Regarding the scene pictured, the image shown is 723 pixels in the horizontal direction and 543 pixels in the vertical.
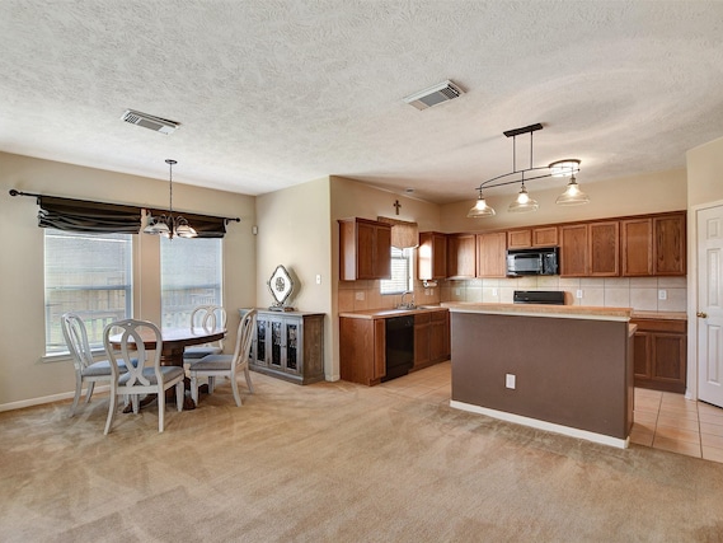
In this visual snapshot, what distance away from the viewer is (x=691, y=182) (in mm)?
4037

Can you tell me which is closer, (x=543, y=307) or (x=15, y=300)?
(x=543, y=307)

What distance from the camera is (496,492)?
240 centimetres

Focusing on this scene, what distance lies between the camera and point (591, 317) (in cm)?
308

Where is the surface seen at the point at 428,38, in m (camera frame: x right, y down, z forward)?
(0.39, -1.32, 2.17)

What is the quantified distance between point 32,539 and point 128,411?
2.02 metres

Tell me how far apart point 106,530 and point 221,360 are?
6.97 ft

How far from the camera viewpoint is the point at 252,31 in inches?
84.2

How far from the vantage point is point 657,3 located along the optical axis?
6.06 feet

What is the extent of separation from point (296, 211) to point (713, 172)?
16.1 ft

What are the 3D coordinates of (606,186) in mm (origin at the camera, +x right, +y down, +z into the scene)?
(3488, -1207, 5313)

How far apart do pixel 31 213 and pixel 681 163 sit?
7.51 m

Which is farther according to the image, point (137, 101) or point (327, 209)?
point (327, 209)

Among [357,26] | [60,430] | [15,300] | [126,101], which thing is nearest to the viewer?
[357,26]

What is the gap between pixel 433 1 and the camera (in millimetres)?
1882

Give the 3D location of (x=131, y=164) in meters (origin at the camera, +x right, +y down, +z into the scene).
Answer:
(-2.70, -1.26, 4.67)

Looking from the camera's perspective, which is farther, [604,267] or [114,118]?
[604,267]

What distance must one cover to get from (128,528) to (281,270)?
12.5 ft

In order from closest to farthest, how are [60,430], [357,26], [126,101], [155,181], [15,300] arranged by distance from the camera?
[357,26]
[126,101]
[60,430]
[15,300]
[155,181]

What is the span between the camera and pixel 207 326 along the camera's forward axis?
541cm

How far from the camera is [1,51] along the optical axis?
2.36m

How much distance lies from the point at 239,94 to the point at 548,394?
3515 mm

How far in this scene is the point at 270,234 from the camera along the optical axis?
6112 millimetres
